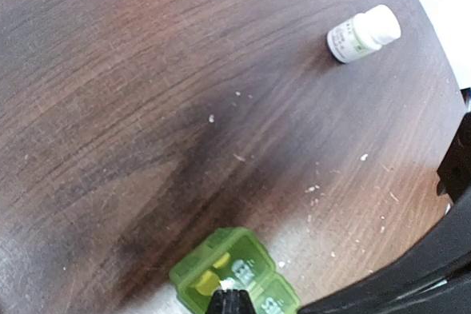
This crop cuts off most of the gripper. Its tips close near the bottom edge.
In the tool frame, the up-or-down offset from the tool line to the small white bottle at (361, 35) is 10.2 centimetres up.
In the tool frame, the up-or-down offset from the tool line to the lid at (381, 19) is 11.5 centimetres up.
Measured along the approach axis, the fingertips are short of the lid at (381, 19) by 10.5 centimetres.
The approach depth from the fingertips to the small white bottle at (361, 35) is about 11.3 centimetres.
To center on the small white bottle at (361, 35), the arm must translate right.
